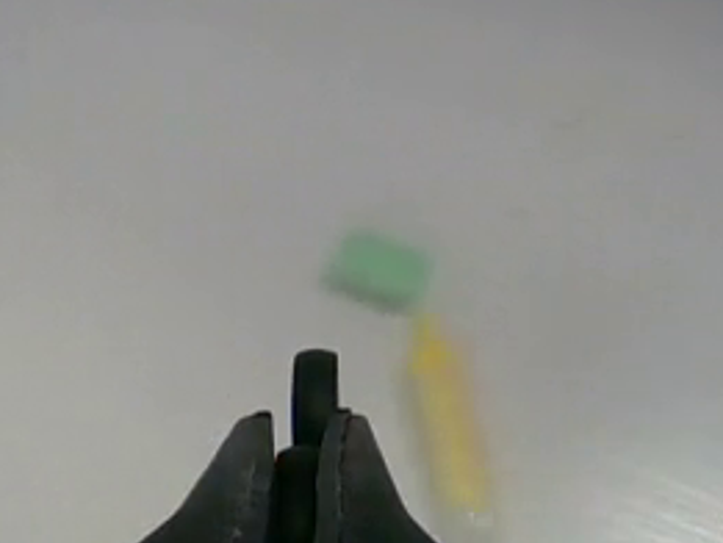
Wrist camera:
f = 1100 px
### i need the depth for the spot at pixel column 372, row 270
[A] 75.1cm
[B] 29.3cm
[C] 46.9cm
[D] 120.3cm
[C] 46.9cm

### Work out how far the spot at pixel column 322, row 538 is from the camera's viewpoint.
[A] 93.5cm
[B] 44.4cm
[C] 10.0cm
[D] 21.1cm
[C] 10.0cm

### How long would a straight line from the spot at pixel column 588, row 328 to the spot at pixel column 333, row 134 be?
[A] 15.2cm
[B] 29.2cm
[A] 15.2cm

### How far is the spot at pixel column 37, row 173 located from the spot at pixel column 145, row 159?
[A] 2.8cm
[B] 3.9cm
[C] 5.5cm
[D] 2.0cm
[C] 5.5cm

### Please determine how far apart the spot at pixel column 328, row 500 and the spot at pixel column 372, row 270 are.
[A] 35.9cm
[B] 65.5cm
[A] 35.9cm

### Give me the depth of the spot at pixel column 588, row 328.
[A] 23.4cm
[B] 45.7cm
[B] 45.7cm

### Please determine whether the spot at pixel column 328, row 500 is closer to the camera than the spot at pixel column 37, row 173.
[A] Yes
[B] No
[A] Yes

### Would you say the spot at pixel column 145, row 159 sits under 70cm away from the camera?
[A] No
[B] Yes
[B] Yes

